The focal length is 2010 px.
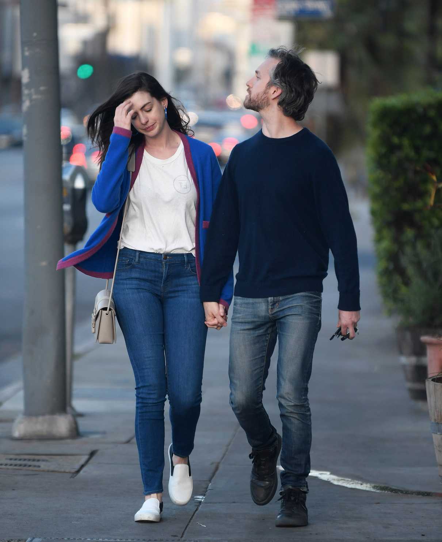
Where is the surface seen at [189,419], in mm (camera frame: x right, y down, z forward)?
(-142, 661, 8914)

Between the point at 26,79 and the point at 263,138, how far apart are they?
11.5ft

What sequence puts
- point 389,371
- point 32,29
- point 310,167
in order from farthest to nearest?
point 389,371 > point 32,29 > point 310,167

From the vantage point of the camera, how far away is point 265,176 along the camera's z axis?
842cm

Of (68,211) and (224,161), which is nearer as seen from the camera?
(68,211)

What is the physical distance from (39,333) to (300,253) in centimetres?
382

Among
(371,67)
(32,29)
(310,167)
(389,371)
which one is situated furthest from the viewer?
(371,67)

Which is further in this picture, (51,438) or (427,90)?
(427,90)

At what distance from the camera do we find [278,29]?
36.3m

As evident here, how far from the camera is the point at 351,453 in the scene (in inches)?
451

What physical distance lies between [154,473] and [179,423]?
298 millimetres

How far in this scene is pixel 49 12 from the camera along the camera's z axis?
11.7m

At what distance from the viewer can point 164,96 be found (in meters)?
8.98

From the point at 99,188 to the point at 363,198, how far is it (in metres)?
46.3

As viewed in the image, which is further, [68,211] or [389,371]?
[389,371]

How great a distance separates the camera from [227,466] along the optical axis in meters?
10.8

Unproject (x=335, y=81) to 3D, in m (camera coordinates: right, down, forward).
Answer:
(2.11, -3.49, 36.94)

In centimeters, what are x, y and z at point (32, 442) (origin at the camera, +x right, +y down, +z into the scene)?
(-111, 101, 1179)

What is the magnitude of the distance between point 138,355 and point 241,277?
557 mm

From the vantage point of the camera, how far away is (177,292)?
348 inches

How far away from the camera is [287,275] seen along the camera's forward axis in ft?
27.6

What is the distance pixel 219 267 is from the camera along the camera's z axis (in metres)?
8.68

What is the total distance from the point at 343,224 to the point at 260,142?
52 centimetres
